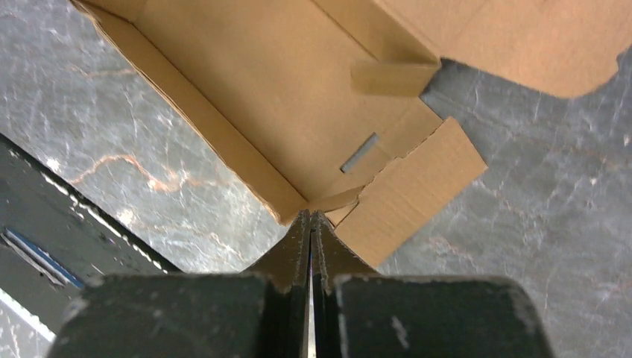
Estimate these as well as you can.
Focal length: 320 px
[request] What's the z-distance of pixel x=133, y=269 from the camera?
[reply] Around 24.4 centimetres
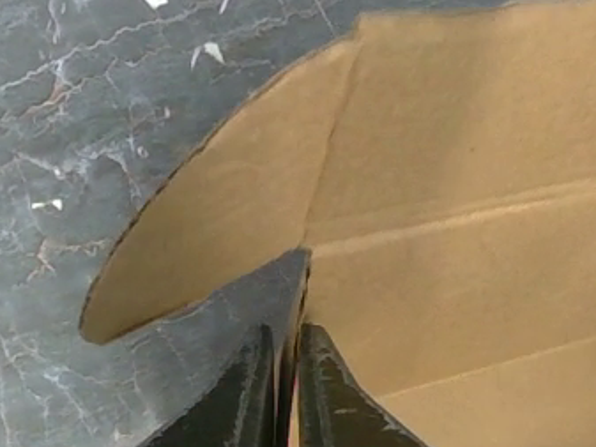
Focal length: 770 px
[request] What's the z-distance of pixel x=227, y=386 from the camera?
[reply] Around 11.1 centimetres
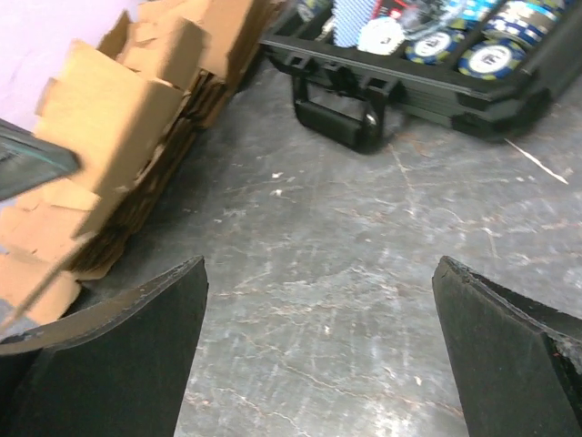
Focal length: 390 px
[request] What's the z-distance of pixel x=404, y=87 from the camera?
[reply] Around 30.2 centimetres
